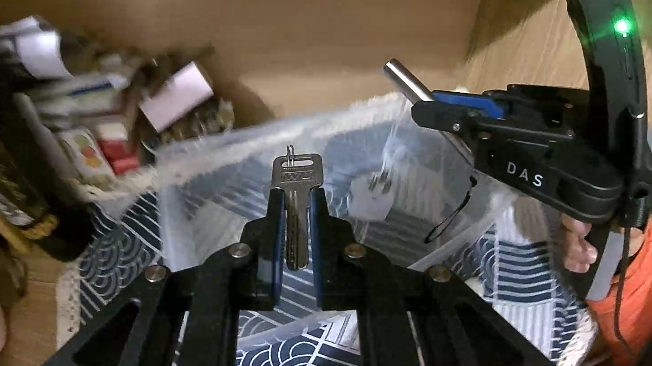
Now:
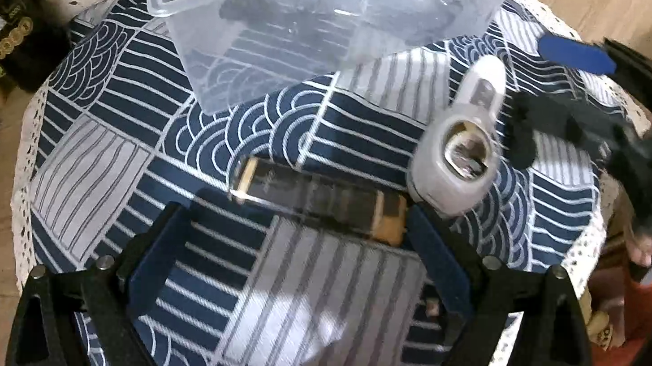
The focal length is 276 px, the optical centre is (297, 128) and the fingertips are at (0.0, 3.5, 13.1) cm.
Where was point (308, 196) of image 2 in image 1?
out of view
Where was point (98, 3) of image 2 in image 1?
[116, 199]
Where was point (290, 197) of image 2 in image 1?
out of view
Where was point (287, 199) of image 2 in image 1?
out of view
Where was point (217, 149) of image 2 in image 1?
out of view
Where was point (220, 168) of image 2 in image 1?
out of view
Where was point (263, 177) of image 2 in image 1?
out of view
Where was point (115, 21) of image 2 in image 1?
[135, 233]
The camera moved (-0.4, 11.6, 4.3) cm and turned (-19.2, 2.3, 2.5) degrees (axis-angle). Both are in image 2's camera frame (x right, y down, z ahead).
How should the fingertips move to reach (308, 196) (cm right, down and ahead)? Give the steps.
In image 1: out of view, so can't triangulate
Depth ≈ 11.5 cm
Right of the camera = (x - centre x) * depth / focal length = (308 - 297) * 11.5 / 276 = 0.5 cm
Down from the camera = (y - centre y) * depth / focal length = (196 - 128) * 11.5 / 276 = 2.8 cm
From the fingertips = (right, down, depth) - fingertips = (0.5, 2.8, 11.5) - (0.0, 3.5, 13.1) = (0.5, -0.7, -1.6) cm
Between the fingers? yes
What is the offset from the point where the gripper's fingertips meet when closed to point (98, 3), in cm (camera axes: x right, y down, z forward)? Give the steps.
In image 1: (116, 199)
Lens distortion: too large to triangulate
Depth ≈ 18.6 cm
Right of the camera ≈ -18.5 cm
Down from the camera ≈ -11.6 cm
From the fingertips = (right, down, depth) - fingertips = (-18.5, -11.6, 18.6) - (0.0, 3.5, 13.1) = (-18.5, -15.1, 5.5) cm
Between the fingers? no
